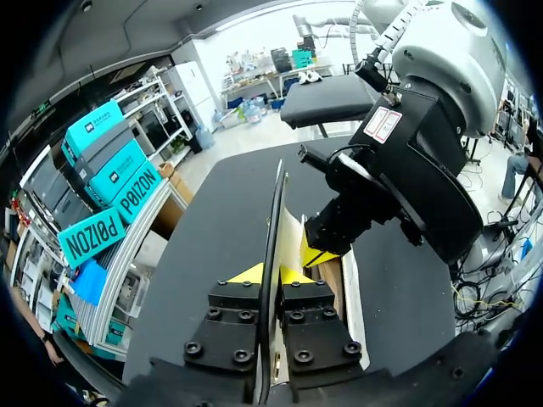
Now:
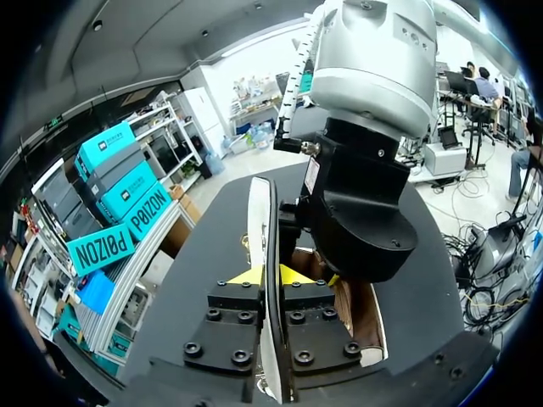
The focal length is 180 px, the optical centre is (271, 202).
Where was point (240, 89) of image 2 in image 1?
[233, 63]
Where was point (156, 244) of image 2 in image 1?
[147, 225]
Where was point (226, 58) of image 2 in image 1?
[220, 32]
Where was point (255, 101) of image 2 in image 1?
[248, 75]
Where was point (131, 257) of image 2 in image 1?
[123, 241]
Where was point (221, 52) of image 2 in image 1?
[215, 27]
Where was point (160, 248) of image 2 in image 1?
[151, 229]
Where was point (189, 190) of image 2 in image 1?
[179, 165]
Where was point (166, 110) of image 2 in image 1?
[156, 85]
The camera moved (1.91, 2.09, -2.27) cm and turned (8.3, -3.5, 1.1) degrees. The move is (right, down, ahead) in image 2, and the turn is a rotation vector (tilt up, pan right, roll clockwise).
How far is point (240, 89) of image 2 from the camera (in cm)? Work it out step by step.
In image 1: (233, 63)
Lens distortion: too large to triangulate
Estimated depth ≈ 439.2 cm
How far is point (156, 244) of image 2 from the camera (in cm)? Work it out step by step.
In image 1: (147, 225)
Lens distortion: too large to triangulate
Estimated depth ≈ 76.8 cm
